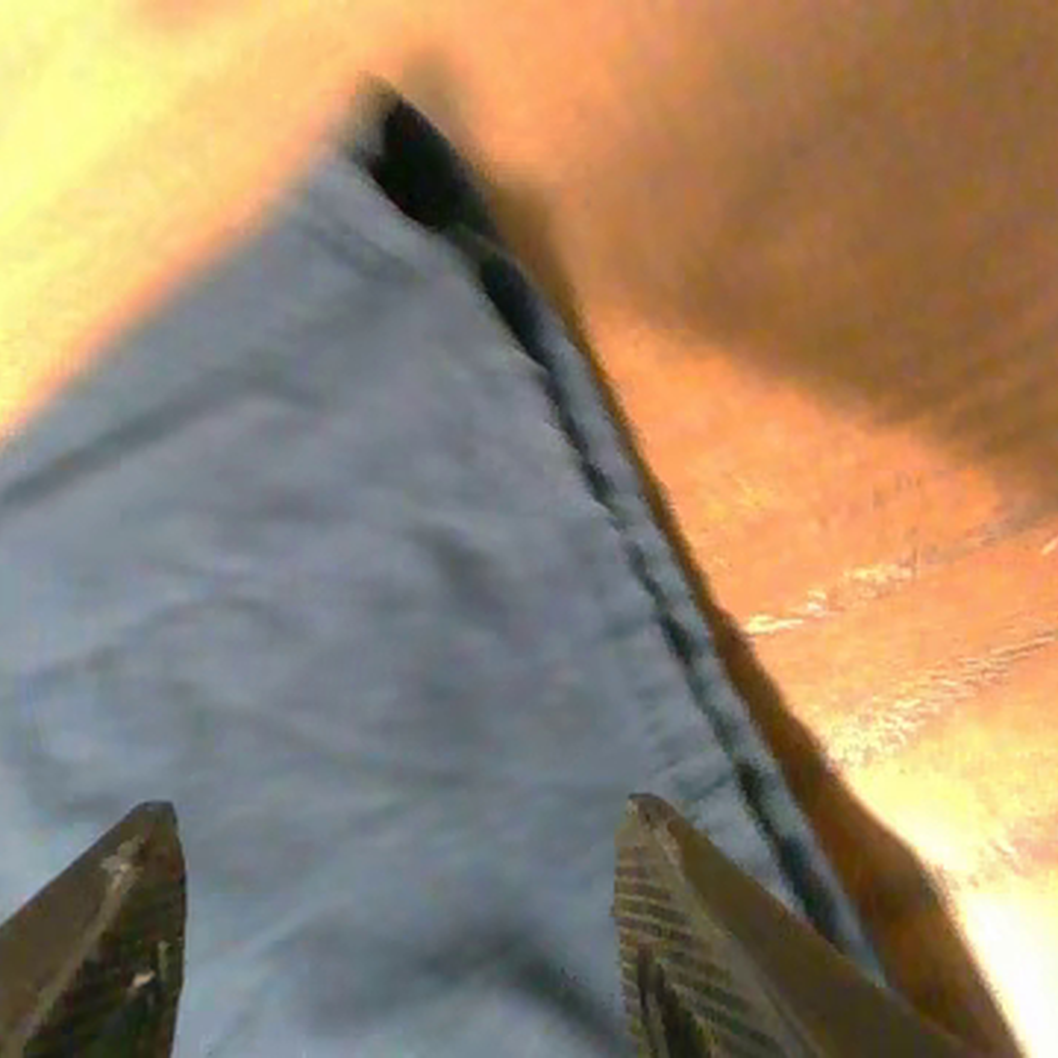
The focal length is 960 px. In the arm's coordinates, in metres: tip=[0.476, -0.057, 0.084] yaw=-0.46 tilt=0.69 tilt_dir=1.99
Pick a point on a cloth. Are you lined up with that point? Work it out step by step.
Cloth: at (289, 601)
Where the gripper would land if it went straight down: (672, 715)
Gap right in the picture: about -0.088 m
Gap up in the picture: about 0.016 m
Picture right, in the arm's axes = (cos(yaw), sin(yaw)) = (cos(-0.46), sin(-0.46)) = (0.896, -0.444)
Picture up, in the arm's axes = (-sin(yaw), cos(yaw)) = (0.444, 0.896)
Move = gap right * picture right + gap up * picture up = -0.088 * (0.896, -0.444) + 0.016 * (0.444, 0.896) = (-0.072, 0.053) m
New position = tip + move = (0.476, -0.057) + (-0.072, 0.053) = (0.404, -0.004) m
Distance to move = sqrt((-0.072)^2 + 0.053^2) = 0.089 m
Lined up (within 0.02 m)? 0.089 >= 0.02, so no
